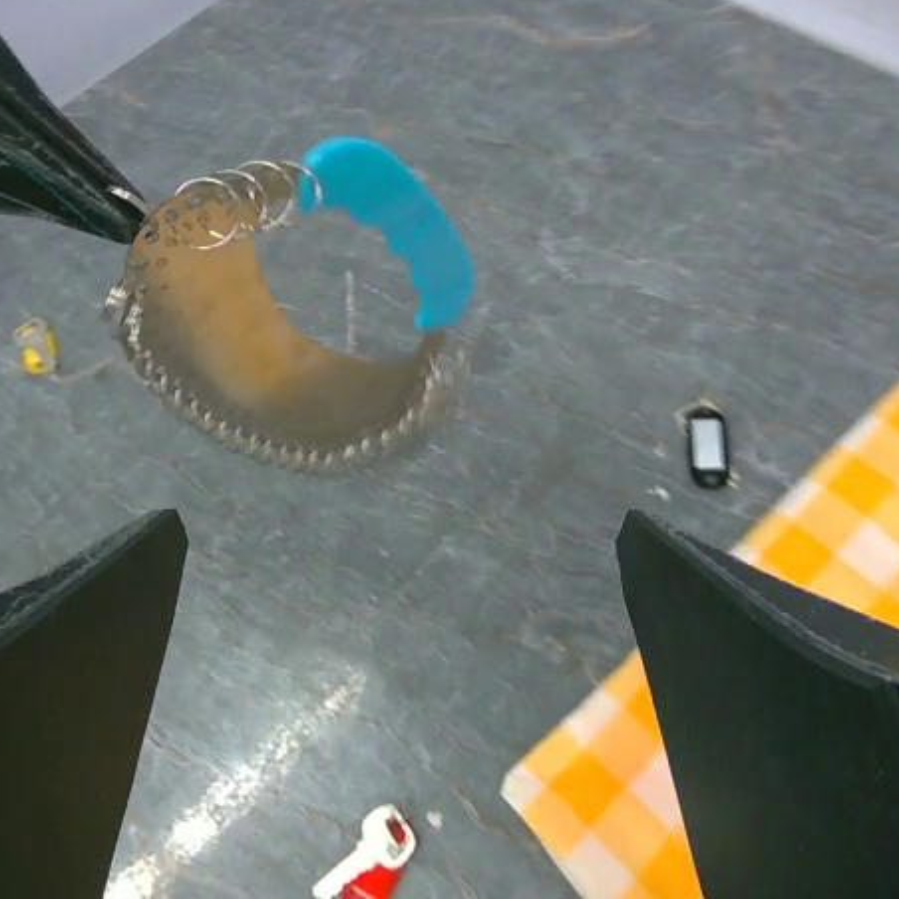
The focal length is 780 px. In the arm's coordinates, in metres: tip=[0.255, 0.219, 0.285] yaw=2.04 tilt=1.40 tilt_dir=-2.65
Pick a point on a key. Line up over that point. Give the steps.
Key: pixel (388, 840)
Going straight down, the gripper lands at: (492, 743)
Gap right in the image ≈ -0.051 m
Gap up in the image ≈ -0.041 m
Image right, in the arm's axes = (cos(yaw), sin(yaw)) = (cos(2.04), sin(2.04)) = (-0.452, 0.892)
Image up, in the arm's axes = (-sin(yaw), cos(yaw)) = (-0.892, -0.452)
Move = gap right · image right + gap up · image up = -0.051 · (-0.452, 0.892) + (-0.041) · (-0.892, -0.452) = (0.060, -0.027) m
Goal = tip + move = (0.255, 0.219) + (0.060, -0.027) = (0.315, 0.192) m
Distance to move = √(0.060² + (-0.027)²) = 0.066 m
Lined up already (within 0.02 m)? 0.066 ≥ 0.02, so no
